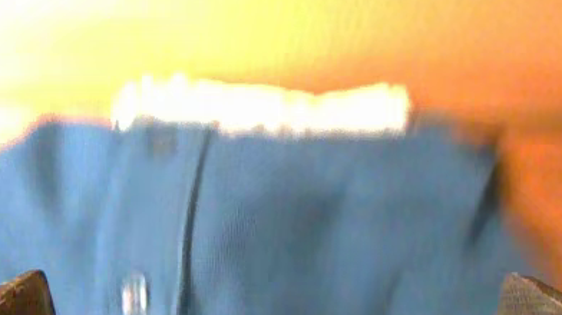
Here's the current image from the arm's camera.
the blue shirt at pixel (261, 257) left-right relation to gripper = Left.
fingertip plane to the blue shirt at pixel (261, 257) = 7.2cm.
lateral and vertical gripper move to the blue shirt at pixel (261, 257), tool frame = 1.0cm left, 5.1cm down.
